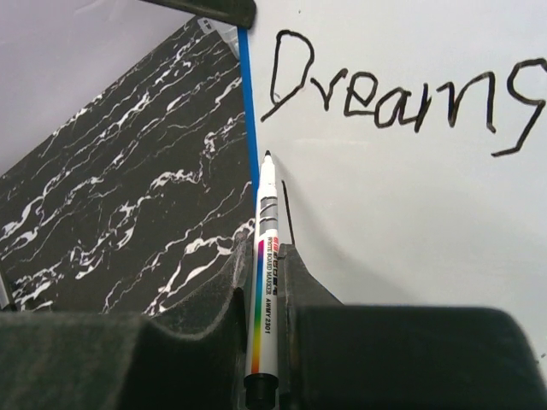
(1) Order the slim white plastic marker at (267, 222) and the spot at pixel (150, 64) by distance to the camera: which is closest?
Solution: The slim white plastic marker at (267, 222), it seems.
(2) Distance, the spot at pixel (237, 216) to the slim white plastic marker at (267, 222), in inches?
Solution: About 8.0 inches apart.
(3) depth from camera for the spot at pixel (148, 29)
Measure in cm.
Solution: Around 59.8 centimeters.
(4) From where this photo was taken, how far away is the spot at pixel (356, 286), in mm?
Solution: The spot at pixel (356, 286) sits about 233 millimeters away.
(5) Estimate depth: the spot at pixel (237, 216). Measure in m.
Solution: Depth: 0.361 meters.
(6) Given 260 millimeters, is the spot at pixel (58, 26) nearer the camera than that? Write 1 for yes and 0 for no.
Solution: 0
